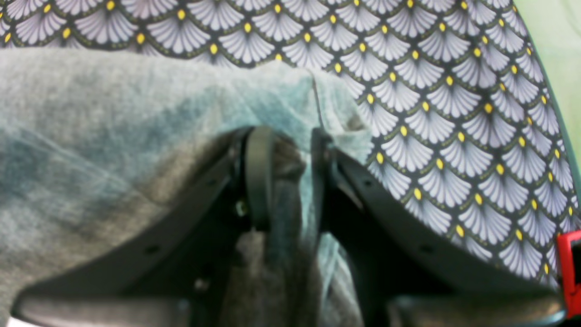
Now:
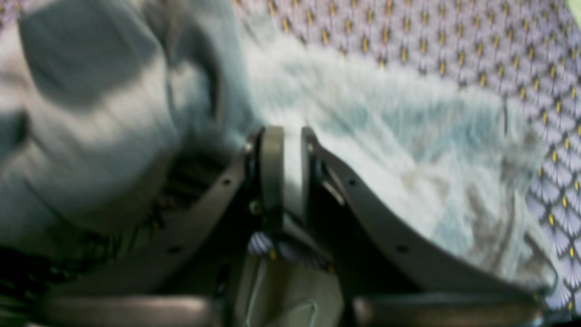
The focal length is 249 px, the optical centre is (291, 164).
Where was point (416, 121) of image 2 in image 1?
[150, 138]
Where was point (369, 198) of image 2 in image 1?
on the gripper
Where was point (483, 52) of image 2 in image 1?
out of view
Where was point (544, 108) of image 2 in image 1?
[390, 63]
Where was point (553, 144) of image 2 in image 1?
[399, 115]
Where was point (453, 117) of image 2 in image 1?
[215, 118]
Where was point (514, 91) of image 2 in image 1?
[352, 45]
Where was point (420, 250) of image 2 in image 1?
on the gripper
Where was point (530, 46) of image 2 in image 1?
out of view
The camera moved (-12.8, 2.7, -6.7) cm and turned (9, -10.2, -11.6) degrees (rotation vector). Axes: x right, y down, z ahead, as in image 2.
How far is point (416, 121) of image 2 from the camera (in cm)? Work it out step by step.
In image 1: (150, 138)
Lens distortion: small
With the camera's turn undone = (150, 138) rotated by (-9, 10.2, 11.6) degrees = (208, 156)
Parallax in x = 208 - 416 = -208 px
Pixels from centre = 208 - 291 = -83 px
Depth = (focal length * move right - pixels from centre * move ahead) / parallax = (249 * (-12.8) - (-83) * (-6.7)) / (-208) = (-3187.2 - 556.1) / (-208) = -3743.3 / (-208) = 18.0 cm
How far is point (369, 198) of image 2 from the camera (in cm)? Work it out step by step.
In image 1: it moves with the camera, so can't triangulate
Estimated depth ~ 7.5 cm
